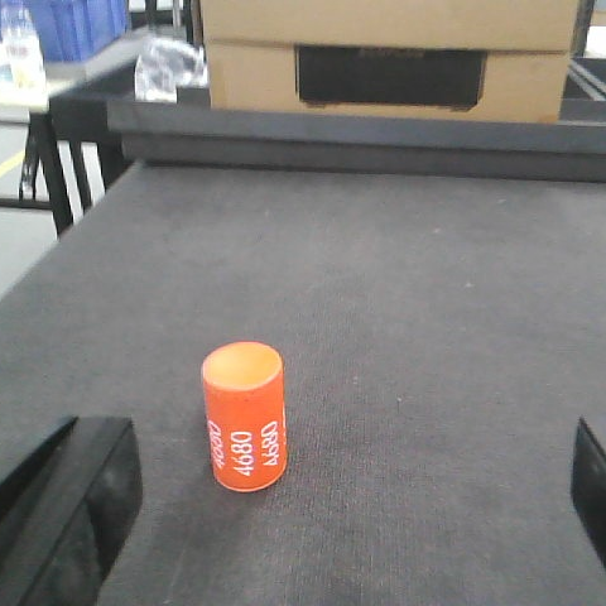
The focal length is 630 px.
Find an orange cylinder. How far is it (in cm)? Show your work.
Position in the image: (243, 373)
Endpoints: (240, 342), (251, 491)
Span in the image = √((251 - 240)² + (491 - 342)²) = 149 px
Real span ≈ 9.0 cm
Depth = focal length × real span / span in the image = 630 × 9.0 / 149 = 38.1 cm
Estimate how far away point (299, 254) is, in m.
0.642
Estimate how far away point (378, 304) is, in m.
0.563
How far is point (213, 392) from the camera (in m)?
0.345
